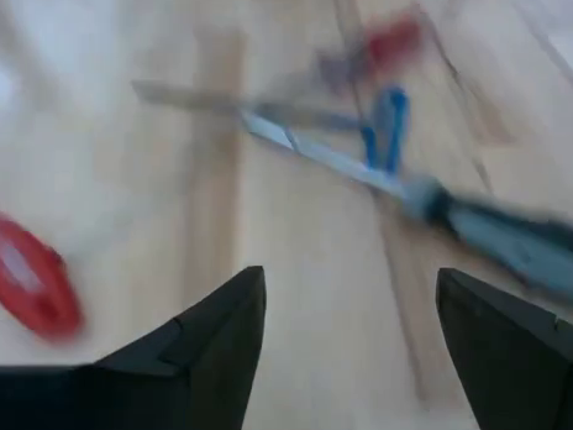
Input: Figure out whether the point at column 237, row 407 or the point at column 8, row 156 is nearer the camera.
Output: the point at column 237, row 407
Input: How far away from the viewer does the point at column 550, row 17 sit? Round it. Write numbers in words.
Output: thirty centimetres
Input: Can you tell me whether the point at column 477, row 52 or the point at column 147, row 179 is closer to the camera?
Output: the point at column 147, row 179
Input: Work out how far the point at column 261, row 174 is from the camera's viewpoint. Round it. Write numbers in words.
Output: twenty-two centimetres
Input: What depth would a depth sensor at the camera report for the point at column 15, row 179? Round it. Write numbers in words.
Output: twenty-three centimetres
